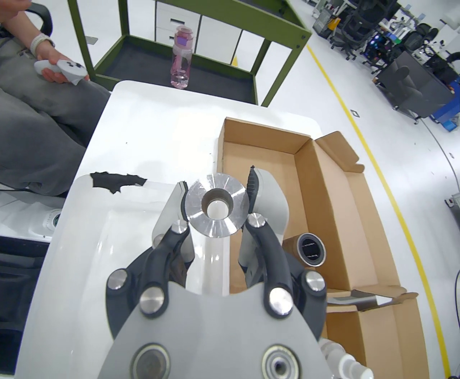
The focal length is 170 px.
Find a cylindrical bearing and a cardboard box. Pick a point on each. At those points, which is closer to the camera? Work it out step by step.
Cylindrical bearing: pixel (237, 205), depth ≈ 11.3 cm
Cardboard box: pixel (321, 181), depth ≈ 35.3 cm
Compare the depths: 11.3 < 35.3
Closer to the camera: cylindrical bearing
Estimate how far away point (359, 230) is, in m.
0.411
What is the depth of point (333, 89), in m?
2.147
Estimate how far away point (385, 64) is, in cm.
290.4
